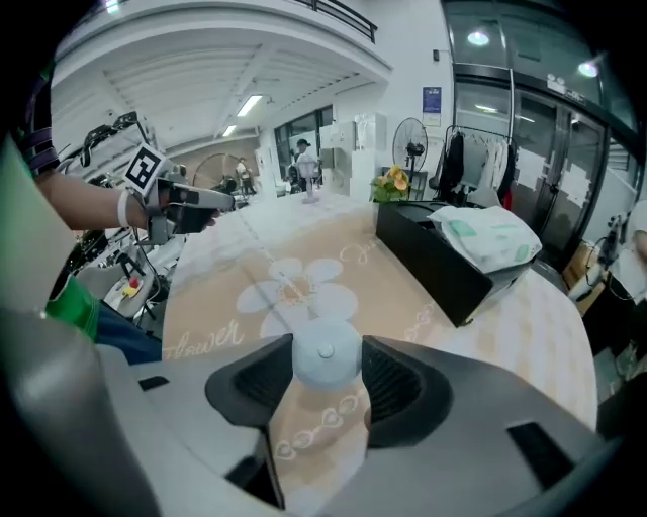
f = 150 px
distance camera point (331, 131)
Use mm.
2549 mm
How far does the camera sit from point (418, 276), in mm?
227 mm
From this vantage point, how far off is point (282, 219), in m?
0.471 m
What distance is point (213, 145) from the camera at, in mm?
3845 mm
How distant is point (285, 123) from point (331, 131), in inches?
112.8 in
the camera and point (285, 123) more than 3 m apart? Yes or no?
Yes
